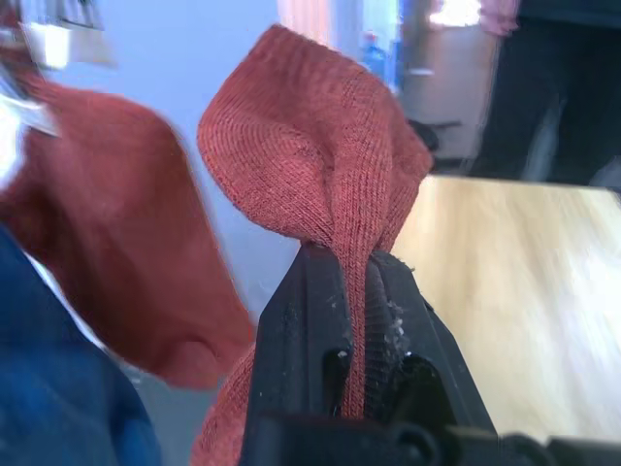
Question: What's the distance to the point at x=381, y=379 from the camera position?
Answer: Estimated at 6.5 centimetres.

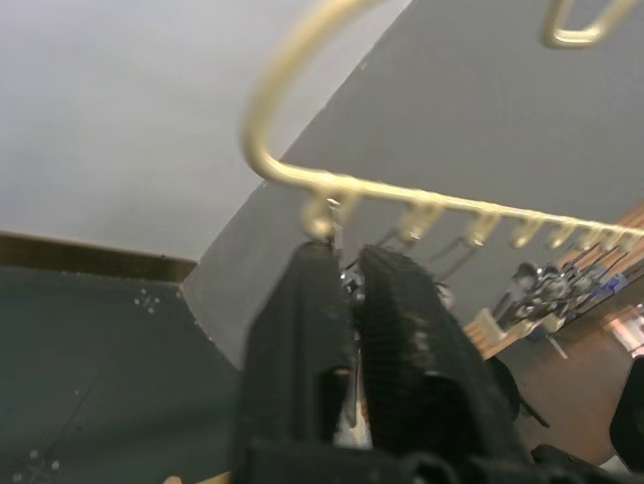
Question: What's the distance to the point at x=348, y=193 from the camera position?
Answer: Estimated at 10.6 centimetres.

